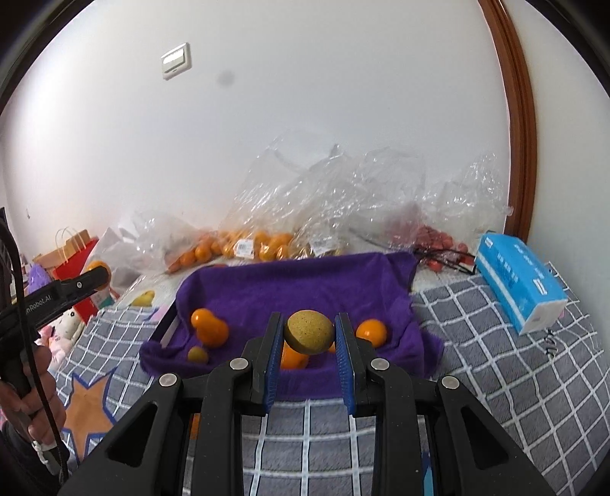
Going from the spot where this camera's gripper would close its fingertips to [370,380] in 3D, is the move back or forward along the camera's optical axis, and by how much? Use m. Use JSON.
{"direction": "back", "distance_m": 0.058}

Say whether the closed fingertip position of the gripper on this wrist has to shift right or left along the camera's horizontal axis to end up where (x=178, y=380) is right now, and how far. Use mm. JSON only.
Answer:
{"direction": "left", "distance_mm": 44}

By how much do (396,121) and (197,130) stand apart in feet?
1.44

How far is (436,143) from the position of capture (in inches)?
15.85

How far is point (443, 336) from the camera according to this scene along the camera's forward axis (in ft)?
0.75

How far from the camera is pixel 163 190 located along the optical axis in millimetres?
524

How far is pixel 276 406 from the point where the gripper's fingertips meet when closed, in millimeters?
137

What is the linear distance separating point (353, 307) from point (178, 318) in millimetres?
264

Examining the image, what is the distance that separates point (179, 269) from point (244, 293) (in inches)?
8.94

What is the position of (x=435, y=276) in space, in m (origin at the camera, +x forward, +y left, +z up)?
(0.339, -0.203, -0.025)

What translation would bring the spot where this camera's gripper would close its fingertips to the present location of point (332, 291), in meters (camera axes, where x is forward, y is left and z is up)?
(0.214, -0.033, -0.010)

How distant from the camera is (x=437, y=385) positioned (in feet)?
0.20

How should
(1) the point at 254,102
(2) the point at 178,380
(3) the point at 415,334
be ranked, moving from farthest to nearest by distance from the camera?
(1) the point at 254,102, (3) the point at 415,334, (2) the point at 178,380

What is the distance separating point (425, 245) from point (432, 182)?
0.567ft

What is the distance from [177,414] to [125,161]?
0.74 meters

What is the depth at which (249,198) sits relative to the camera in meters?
0.45

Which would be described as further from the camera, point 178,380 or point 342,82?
point 342,82

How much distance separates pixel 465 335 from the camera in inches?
9.01

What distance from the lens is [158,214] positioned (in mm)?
404

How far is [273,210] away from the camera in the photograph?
17.98 inches

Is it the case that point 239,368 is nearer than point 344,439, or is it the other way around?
point 239,368

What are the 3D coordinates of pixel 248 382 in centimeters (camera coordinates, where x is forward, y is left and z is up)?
(7.0, 2.1, -4.1)

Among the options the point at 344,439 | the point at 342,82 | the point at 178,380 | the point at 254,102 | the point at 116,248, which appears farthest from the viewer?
the point at 254,102

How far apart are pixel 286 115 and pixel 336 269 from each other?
327mm

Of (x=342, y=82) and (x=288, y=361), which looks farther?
(x=342, y=82)

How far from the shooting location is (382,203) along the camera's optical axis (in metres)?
0.34

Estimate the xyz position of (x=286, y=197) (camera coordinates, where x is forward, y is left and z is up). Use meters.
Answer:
(0.451, 0.046, 0.124)
